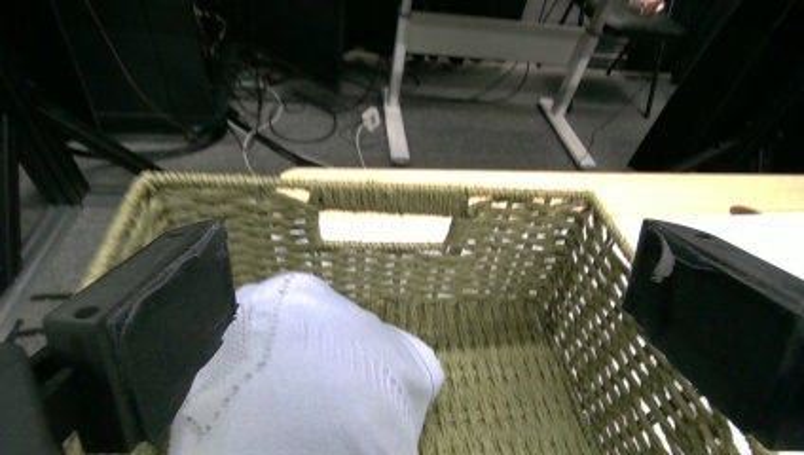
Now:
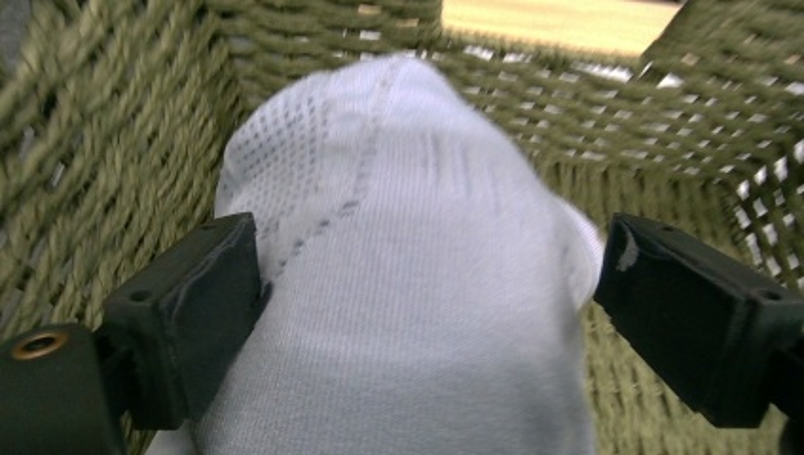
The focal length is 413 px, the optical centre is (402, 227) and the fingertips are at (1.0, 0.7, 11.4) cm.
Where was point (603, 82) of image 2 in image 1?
[428, 257]
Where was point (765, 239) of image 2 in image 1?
[560, 337]
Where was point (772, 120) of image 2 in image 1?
[537, 264]
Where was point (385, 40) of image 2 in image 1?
[290, 250]
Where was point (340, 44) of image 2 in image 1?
[262, 255]
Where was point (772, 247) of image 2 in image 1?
[563, 342]
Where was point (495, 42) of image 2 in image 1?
[356, 245]
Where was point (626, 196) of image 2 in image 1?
[472, 319]
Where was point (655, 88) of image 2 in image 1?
[459, 256]
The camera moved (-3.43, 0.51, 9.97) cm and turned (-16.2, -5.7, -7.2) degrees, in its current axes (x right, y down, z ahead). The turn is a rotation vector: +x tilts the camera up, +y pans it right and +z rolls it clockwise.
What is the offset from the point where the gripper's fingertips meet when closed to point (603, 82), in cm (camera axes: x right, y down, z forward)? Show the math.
Match in image 1: (428, 257)
Lens distortion: small
Corrected for the turn = (428, 257) rotated by (16.2, 5.7, 7.2) degrees = (474, 145)
Parallax in x = 474 - 603 = -129 px
Pixels from centre = 474 - 402 = 72 px
Depth = (focal length * move right - pixels from centre * move ahead) / parallax = (413 * (-3.43) - 72 * 9.97) / (-129) = (-1416.59 - 717.84) / (-129) = -2134.43 / (-129) = 16.5 cm
Right of the camera = (x - centre x) * depth / focal length = (603 - 402) * 16.5 / 413 = 8.0 cm
Down from the camera = (y - centre y) * depth / focal length = (82 - 227) * 16.5 / 413 = -5.8 cm
From the fingertips = (right, down, depth) - fingertips = (8.0, -5.8, 16.5) - (1.0, 0.7, 11.4) = (7.0, -6.5, 5.1) cm
Would closing now pinch that exact spot? no
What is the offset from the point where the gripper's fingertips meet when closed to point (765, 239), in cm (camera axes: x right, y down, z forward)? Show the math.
Match in image 1: (560, 337)
Lens distortion: small
Corrected for the turn = (560, 337) rotated by (16.2, 5.7, 7.2) degrees = (593, 241)
Parallax in x = 593 - 765 = -172 px
Pixels from centre = 593 - 402 = 191 px
Depth = (focal length * move right - pixels from centre * move ahead) / parallax = (413 * (-3.43) - 191 * 9.97) / (-172) = (-1416.59 - 1904.27) / (-172) = -3320.86 / (-172) = 19.3 cm
Right of the camera ~ 17.2 cm
Down from the camera ~ 0.6 cm
From the fingertips = (right, down, depth) - fingertips = (17.2, 0.6, 19.3) - (1.0, 0.7, 11.4) = (16.2, -0.1, 7.9) cm
Would closing now pinch that exact spot? no
